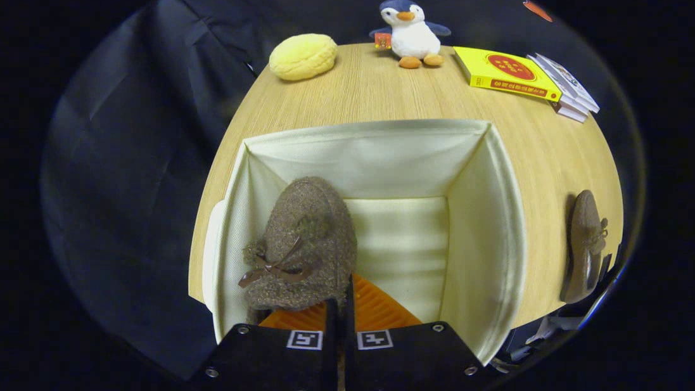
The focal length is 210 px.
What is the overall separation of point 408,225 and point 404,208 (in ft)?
0.08

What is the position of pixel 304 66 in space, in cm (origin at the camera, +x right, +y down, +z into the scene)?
(-9.1, -32.4, 36.4)

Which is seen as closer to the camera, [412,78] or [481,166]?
[481,166]

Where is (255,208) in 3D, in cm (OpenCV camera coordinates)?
(-8.2, 1.4, 17.1)

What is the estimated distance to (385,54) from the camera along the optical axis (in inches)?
16.53

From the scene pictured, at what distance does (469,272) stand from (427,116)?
0.994 ft

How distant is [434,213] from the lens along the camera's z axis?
0.24 metres

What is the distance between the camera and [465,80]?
345mm

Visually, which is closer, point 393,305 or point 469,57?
point 393,305

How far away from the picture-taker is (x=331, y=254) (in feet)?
0.41

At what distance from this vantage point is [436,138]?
0.455 feet

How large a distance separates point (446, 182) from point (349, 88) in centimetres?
32.3

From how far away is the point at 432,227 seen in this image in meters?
0.24

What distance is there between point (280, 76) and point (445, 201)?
0.45 meters

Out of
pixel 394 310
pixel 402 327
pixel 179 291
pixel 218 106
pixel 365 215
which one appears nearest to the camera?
pixel 402 327

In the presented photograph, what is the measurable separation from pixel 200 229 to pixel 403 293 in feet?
1.21

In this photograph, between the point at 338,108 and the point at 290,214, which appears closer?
the point at 290,214

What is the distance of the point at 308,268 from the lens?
4.51 inches

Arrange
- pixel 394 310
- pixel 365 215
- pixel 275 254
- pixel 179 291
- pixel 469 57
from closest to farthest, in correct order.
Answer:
pixel 394 310, pixel 275 254, pixel 365 215, pixel 469 57, pixel 179 291

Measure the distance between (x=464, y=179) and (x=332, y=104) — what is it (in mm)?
314

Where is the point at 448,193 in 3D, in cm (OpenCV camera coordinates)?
(12.3, -0.2, 23.2)

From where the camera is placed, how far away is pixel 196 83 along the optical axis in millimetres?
525

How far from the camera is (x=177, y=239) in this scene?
558 millimetres
